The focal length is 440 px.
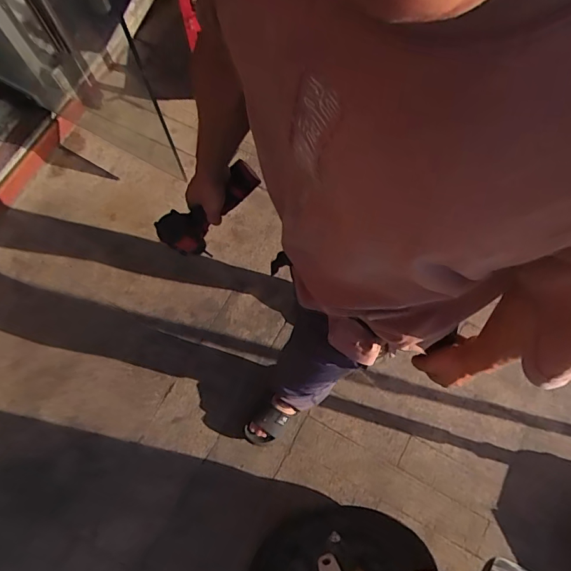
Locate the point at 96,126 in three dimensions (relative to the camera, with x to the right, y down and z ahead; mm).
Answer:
(-622, -524, 1461)

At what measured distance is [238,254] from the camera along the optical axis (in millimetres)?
1413

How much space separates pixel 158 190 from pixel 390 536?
1181mm

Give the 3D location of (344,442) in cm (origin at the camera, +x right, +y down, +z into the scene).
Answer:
(17.0, 45.0, 126.6)

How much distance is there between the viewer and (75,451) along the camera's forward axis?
48.42 inches

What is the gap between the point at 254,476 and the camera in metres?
1.240

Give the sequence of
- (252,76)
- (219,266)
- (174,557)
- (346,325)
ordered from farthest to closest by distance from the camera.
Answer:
(219,266) > (174,557) > (346,325) > (252,76)

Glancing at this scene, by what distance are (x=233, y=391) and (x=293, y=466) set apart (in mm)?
268

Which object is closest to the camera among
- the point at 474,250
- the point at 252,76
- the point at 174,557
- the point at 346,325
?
the point at 474,250

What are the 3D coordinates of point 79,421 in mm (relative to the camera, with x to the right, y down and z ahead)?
(-588, 388, 1264)

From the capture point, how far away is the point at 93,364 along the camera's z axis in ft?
4.397

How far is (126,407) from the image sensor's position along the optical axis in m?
1.279

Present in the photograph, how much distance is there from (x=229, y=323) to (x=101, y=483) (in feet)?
1.815

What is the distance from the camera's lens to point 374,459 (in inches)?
49.34

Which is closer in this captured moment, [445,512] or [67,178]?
[445,512]

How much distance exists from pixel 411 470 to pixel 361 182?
117.2 cm

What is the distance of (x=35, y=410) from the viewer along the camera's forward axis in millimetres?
1246

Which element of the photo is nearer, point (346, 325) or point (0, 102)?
point (346, 325)

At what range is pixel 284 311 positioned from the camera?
137.4 cm

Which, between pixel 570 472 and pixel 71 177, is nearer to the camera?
pixel 570 472

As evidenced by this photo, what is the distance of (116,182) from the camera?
1.448 m

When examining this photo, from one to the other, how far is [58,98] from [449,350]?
143.1 centimetres

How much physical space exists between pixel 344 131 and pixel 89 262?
1335 mm
